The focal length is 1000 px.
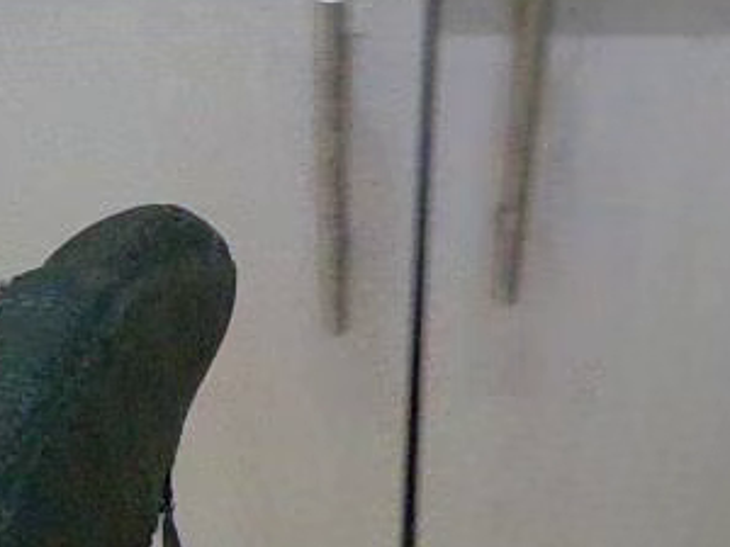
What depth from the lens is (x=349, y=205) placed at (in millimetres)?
371

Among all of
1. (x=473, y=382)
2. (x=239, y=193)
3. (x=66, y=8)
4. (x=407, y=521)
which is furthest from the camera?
(x=407, y=521)

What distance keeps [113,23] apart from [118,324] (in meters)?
0.263

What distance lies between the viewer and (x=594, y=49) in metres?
0.327

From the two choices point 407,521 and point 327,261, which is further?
point 407,521

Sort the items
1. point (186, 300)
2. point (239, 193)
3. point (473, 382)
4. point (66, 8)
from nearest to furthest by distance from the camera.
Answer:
point (186, 300) → point (66, 8) → point (239, 193) → point (473, 382)

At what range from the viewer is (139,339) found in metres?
0.082

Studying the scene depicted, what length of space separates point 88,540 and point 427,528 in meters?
0.462

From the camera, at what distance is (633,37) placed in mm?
324

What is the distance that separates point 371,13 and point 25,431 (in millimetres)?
267

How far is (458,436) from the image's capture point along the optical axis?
0.469 meters

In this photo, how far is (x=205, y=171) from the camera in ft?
1.182

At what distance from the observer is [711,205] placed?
37.5cm

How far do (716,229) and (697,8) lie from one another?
0.103 metres

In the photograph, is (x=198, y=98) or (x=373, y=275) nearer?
(x=198, y=98)

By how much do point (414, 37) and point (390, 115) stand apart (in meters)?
0.033

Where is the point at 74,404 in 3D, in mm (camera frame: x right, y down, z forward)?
(-20, 9, 71)

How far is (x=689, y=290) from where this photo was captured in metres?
0.406

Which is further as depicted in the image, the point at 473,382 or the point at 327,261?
the point at 473,382

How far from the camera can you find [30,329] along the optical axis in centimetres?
7.5

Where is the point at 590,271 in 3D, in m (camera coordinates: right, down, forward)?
(0.092, 0.000, 0.397)

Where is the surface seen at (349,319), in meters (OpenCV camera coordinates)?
(-0.006, 0.019, 0.413)

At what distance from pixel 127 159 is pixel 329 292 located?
9.3 cm
